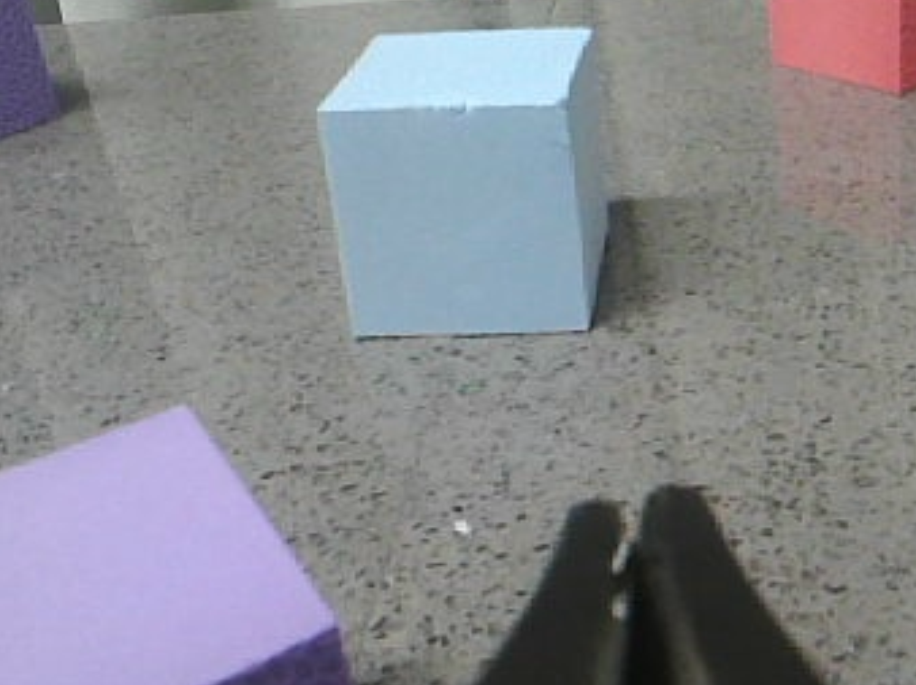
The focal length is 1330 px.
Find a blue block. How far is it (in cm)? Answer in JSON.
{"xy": [459, 134], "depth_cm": 30.9}
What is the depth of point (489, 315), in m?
0.330
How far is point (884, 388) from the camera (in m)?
0.295
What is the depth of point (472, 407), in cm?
30.3
